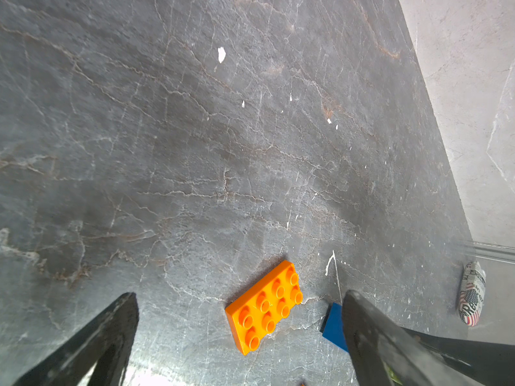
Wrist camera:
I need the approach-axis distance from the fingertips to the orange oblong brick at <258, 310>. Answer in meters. 0.037m
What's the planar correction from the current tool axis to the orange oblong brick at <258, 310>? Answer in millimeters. right by 14mm; down by 57mm
